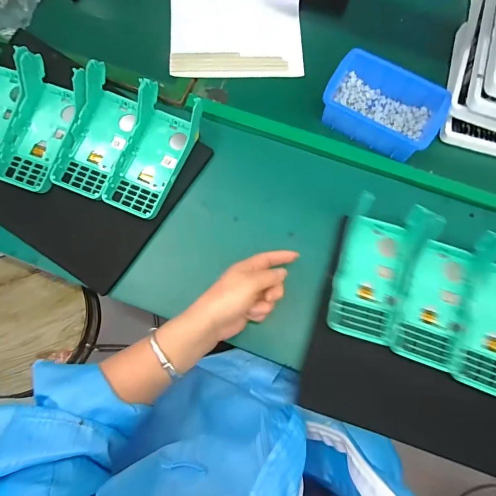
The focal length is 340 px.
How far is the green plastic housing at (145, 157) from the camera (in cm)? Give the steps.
Edges: (158, 85), (117, 208)
True size ≈ 17.0 cm
Apparent size = √((158 − 117)² + (208 − 85)²) = 130 px
Depth = focal length × true size / apparent size = 340 × 17.0 / 130 = 44.5 cm
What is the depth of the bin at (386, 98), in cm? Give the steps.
Edges: (329, 79), (437, 134)
True size ≈ 16.4 cm
Apparent size = √((437 − 329)² + (134 − 79)²) = 121 px
Depth = focal length × true size / apparent size = 340 × 16.4 / 121 = 46.1 cm
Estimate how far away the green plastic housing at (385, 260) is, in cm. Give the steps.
Edges: (418, 205), (356, 337)
True size ≈ 17.8 cm
Apparent size = √((418 − 356)² + (337 − 205)²) = 146 px
Depth = focal length × true size / apparent size = 340 × 17.8 / 146 = 41.5 cm
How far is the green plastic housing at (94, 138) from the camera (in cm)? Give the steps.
Edges: (103, 62), (63, 188)
True size ≈ 17.6 cm
Apparent size = √((103 − 63)² + (188 − 62)²) = 132 px
Depth = focal length × true size / apparent size = 340 × 17.6 / 132 = 45.3 cm
